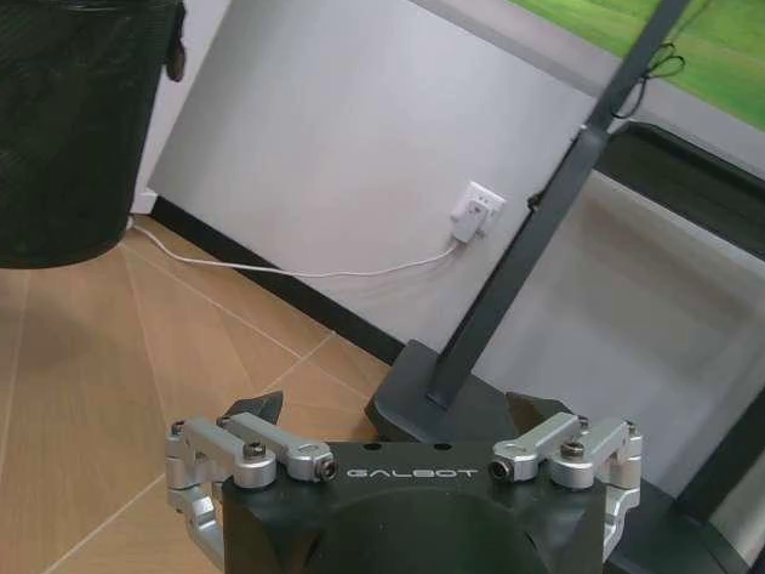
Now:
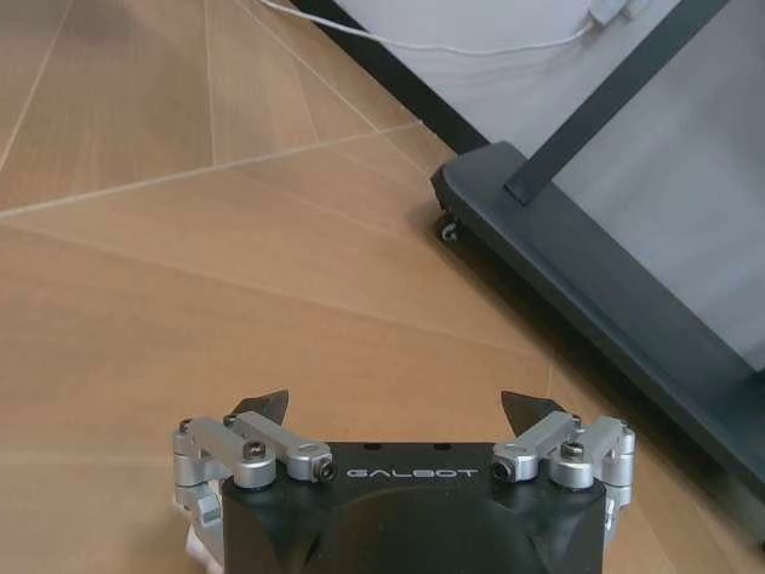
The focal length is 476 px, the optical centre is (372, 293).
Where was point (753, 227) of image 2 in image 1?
[624, 374]
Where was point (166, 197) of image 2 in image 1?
[140, 514]
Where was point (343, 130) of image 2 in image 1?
[273, 370]
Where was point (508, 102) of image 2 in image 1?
[406, 306]
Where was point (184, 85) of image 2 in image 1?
[132, 378]
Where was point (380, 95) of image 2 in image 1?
[294, 317]
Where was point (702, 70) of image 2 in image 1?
[546, 265]
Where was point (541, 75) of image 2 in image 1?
[427, 283]
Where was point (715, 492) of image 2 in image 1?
out of view
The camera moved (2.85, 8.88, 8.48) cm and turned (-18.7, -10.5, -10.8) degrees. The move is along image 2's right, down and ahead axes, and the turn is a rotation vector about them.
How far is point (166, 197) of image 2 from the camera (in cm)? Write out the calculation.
In image 1: (140, 514)
Lens distortion: small
Without the rotation = (140, 514) rotated by (18.7, 10.5, 10.8) degrees = (235, 305)
Shift in y = 305 - 197 = 108 px
Pixels from centre = 305 - 293 = 12 px
Depth = (focal length · move down - pixels from centre · move ahead) / shift = (476 · 8.88 - 12 · 8.48) / 108 = (4226.88 - 101.76) / 108 = 4125.12 / 108 = 38.2 cm
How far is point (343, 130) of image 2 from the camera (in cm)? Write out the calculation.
In image 1: (273, 370)
Lens distortion: small
Without the rotation = (273, 370) rotated by (18.7, 10.5, 10.8) degrees = (364, 202)
Shift in y = 202 - 130 = 72 px
Pixels from centre = 202 - 293 = -91 px
Depth = (focal length · move down - pixels from centre · move ahead) / shift = (476 · 8.88 - (-91) · 8.48) / 72 = (4226.88 - (-771.68)) / 72 = 4998.56 / 72 = 69.4 cm
